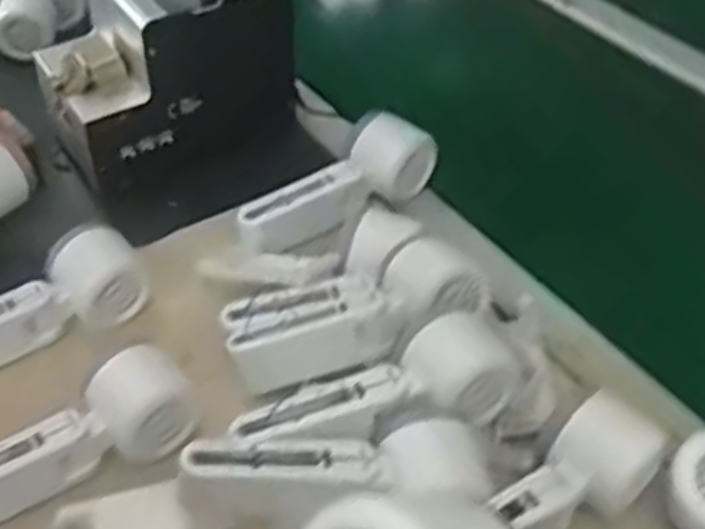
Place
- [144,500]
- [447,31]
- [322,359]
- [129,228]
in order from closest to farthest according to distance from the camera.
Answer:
[144,500] < [322,359] < [129,228] < [447,31]

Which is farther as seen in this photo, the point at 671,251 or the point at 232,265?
the point at 671,251

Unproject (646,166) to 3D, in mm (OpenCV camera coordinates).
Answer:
(692, -233, 2275)

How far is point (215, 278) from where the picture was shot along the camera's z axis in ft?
2.22

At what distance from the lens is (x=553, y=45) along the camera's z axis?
2152 mm

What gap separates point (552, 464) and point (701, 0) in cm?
88.4

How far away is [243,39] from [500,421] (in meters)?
0.35

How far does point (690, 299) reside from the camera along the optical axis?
2.36 metres

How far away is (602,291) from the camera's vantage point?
7.870 ft

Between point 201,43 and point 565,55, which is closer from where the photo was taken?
point 201,43

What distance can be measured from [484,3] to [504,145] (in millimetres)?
359

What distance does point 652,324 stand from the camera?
236.9cm

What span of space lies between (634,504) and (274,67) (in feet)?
1.38

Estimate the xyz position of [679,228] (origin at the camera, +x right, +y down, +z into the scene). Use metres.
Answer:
(0.787, -0.089, 2.339)

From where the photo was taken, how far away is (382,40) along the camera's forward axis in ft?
7.01

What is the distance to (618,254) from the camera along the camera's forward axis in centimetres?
238.0

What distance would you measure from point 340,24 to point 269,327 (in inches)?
67.04

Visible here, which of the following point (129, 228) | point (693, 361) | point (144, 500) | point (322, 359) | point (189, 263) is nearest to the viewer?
point (144, 500)

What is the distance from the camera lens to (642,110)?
7.347 ft

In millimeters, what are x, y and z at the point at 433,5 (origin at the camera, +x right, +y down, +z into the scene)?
(177, -570, 2076)

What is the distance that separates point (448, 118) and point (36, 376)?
5.625 feet

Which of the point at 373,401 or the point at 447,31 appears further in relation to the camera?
the point at 447,31

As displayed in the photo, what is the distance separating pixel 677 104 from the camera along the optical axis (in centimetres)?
222.0
